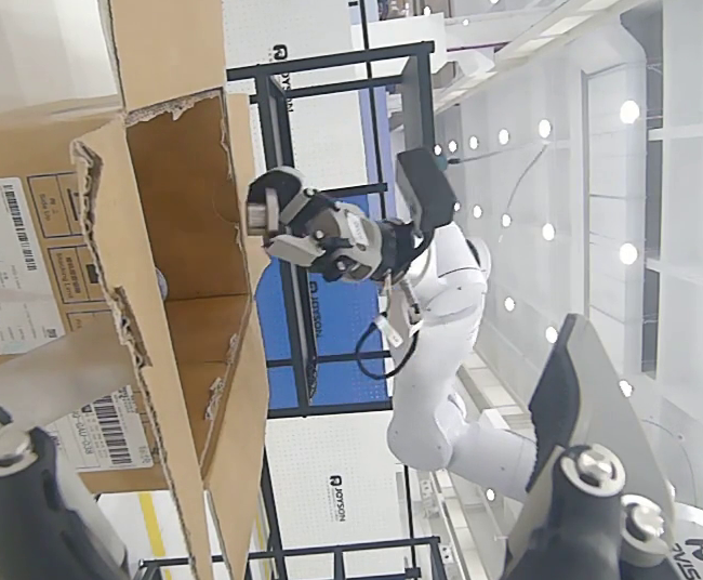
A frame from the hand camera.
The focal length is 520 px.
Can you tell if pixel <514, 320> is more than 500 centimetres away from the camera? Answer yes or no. Yes.
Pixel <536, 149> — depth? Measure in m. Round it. 6.20 metres.
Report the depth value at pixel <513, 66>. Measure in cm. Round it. 630 centimetres.
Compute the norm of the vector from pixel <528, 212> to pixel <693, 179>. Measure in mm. 2047 millimetres.
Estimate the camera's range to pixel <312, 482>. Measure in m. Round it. 3.64 metres.
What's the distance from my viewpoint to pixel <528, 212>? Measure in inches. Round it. 256 inches.
